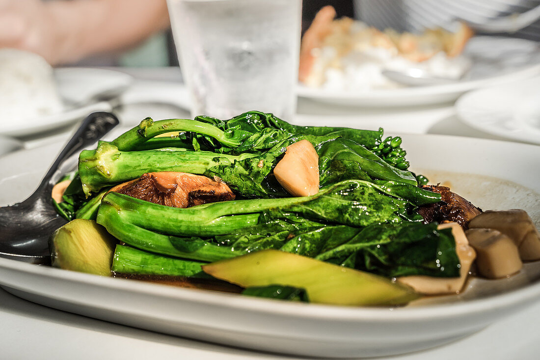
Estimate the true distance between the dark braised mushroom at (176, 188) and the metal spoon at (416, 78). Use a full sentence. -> The estimated distance from the metal spoon at (416, 78) to the dark braised mushroom at (176, 188) is 0.281 metres.
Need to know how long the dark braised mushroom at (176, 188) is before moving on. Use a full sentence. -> End to end, the dark braised mushroom at (176, 188) spans about 0.055 metres.
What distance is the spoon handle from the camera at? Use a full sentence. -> Seen from the camera, the spoon handle lies at a depth of 0.315 metres.
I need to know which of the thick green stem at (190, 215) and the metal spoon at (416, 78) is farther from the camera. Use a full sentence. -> Depth comparison of the thick green stem at (190, 215) and the metal spoon at (416, 78): the farther is the metal spoon.
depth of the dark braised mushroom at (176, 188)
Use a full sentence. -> From the look of it, the dark braised mushroom at (176, 188) is 0.253 metres from the camera.
